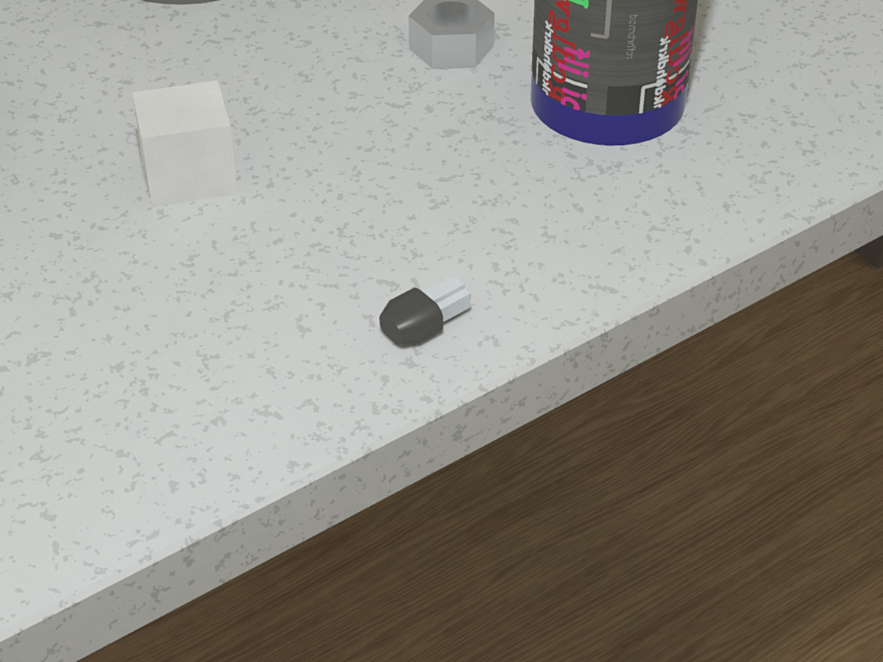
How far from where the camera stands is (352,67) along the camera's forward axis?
719 mm

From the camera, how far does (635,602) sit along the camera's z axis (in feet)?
5.26

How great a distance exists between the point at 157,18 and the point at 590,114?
0.687 feet

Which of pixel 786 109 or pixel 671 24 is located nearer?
pixel 671 24

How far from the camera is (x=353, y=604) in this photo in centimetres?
160.1

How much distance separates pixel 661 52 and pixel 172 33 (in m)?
0.22

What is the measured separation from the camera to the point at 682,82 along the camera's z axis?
675 mm

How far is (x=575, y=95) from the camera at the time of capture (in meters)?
0.67

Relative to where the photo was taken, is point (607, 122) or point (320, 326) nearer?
point (320, 326)

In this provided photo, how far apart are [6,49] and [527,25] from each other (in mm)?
228

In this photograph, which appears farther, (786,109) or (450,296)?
(786,109)

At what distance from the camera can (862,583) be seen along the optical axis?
161.9 centimetres

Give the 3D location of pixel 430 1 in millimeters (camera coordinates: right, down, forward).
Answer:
(-5, -143, 726)

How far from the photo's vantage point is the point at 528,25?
74.4 centimetres

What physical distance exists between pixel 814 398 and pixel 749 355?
0.296 ft

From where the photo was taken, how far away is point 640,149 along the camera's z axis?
2.217 ft

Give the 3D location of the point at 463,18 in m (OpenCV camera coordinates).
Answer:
(0.010, -0.136, 0.731)

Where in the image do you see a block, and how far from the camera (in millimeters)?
[185, 143], 632 millimeters
